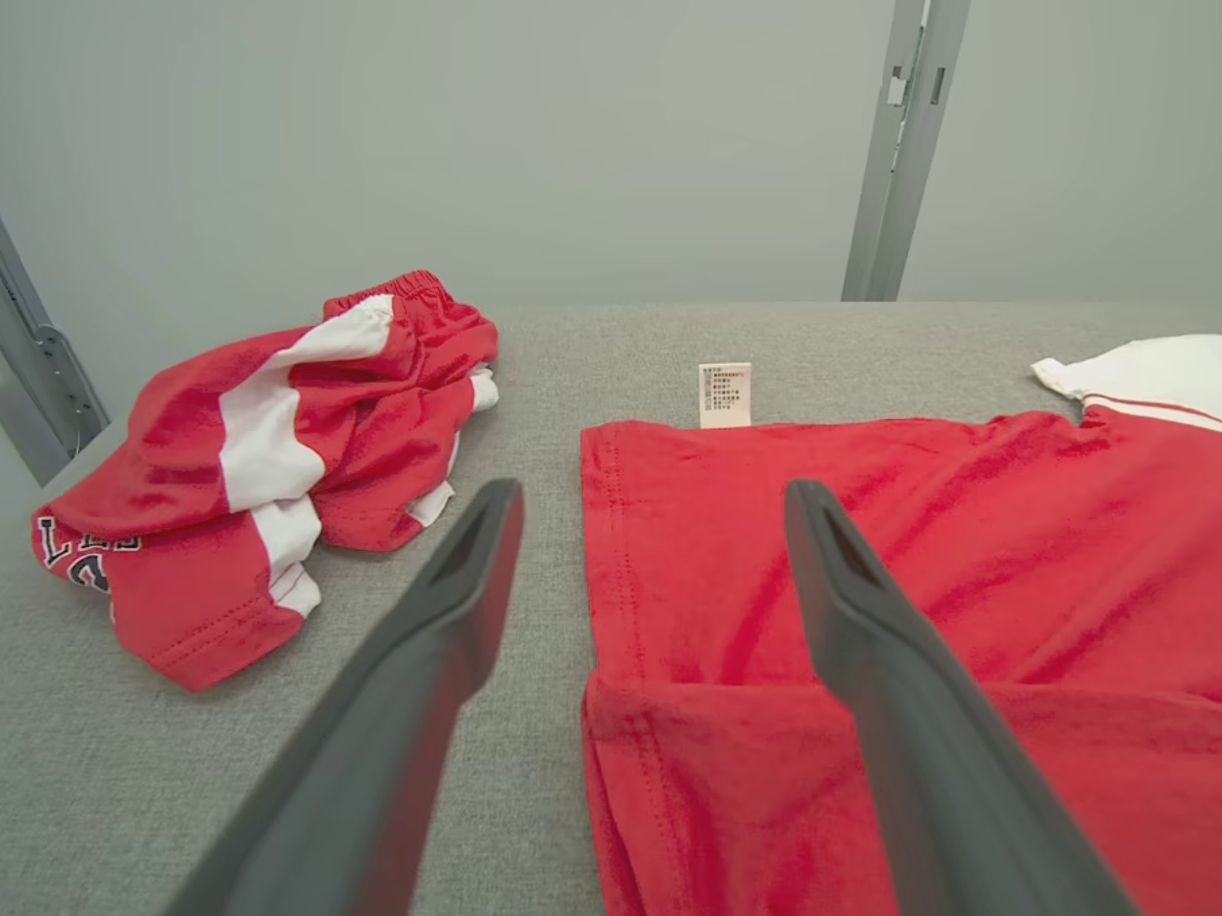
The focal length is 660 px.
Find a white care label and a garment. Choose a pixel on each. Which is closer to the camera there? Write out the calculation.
White care label: at (722, 402), depth ~ 32.0 cm
Garment: at (284, 449), depth ~ 25.8 cm
Depths: 25.8 < 32.0
Closer to the camera: garment
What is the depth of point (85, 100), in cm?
64.4
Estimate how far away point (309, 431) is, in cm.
27.6
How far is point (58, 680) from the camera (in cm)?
23.1
